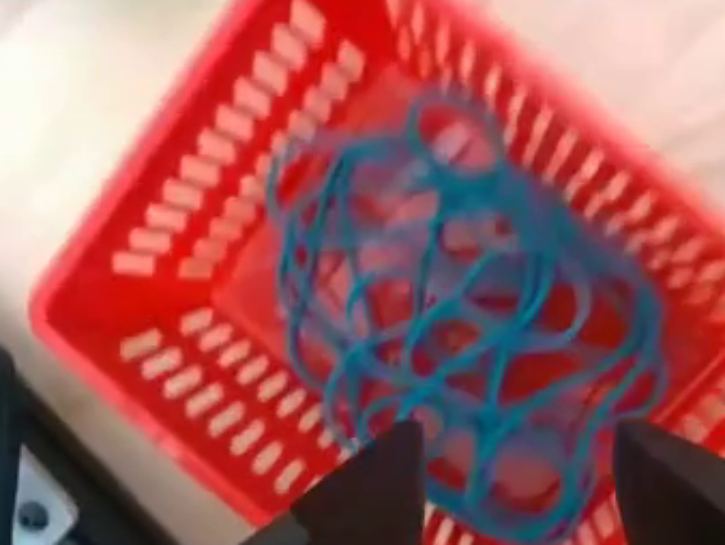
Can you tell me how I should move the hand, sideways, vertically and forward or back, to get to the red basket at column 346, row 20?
3.5 cm left, 6.9 cm up, 8.1 cm forward

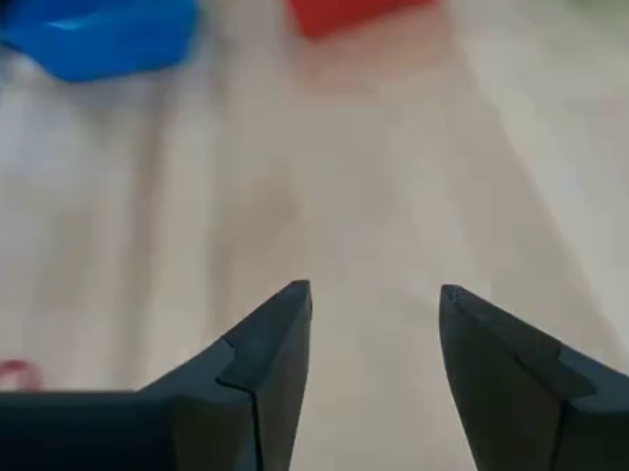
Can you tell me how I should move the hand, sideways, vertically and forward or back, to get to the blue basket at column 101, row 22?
19.9 cm left, 7.9 cm up, 29.5 cm forward

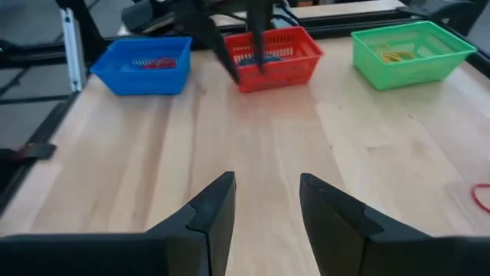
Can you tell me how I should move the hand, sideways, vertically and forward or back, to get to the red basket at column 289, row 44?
7.4 cm right, 5.8 cm up, 41.8 cm forward

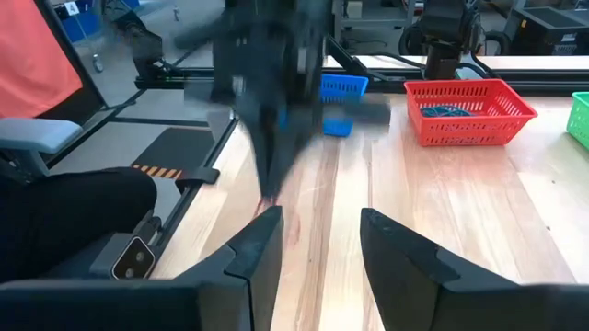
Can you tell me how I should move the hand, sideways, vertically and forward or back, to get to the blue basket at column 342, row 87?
7.1 cm right, 0.2 cm up, 43.7 cm forward

